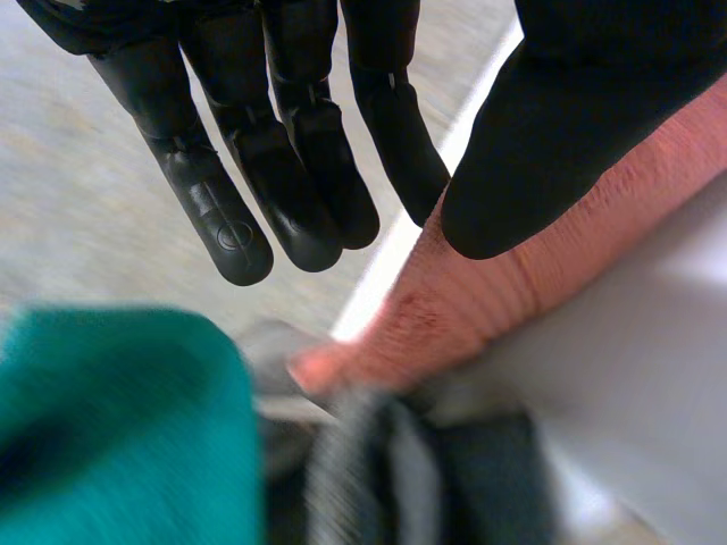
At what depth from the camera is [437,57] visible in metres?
0.583

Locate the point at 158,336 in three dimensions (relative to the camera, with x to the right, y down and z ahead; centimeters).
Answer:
(-7.2, 2.1, 15.4)

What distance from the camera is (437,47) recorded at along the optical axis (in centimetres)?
58.1

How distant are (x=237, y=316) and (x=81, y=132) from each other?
28.6 cm

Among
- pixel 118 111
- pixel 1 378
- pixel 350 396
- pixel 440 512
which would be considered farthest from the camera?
pixel 118 111

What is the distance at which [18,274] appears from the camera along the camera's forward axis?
53.0 centimetres

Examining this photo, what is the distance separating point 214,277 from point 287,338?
359 mm

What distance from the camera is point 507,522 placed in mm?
148

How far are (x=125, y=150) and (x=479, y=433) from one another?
532mm

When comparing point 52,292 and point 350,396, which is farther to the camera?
point 52,292

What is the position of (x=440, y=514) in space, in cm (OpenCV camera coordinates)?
(2.5, 8.1, 14.9)

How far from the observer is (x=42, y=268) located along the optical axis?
53.4 cm

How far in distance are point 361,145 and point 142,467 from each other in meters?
0.500

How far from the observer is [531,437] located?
0.552ft

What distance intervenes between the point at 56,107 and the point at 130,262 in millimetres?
194

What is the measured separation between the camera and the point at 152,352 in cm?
15.6

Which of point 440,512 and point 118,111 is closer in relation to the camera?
point 440,512

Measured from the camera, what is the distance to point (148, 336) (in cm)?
15.1

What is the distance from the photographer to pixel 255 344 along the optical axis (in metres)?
0.249

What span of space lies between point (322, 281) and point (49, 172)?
13.72 inches

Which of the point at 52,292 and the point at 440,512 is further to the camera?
the point at 52,292

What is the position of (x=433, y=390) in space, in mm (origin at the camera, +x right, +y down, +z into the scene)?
(32, 52, 205)

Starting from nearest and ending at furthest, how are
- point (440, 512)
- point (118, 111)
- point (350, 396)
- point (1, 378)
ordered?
point (1, 378) < point (440, 512) < point (350, 396) < point (118, 111)
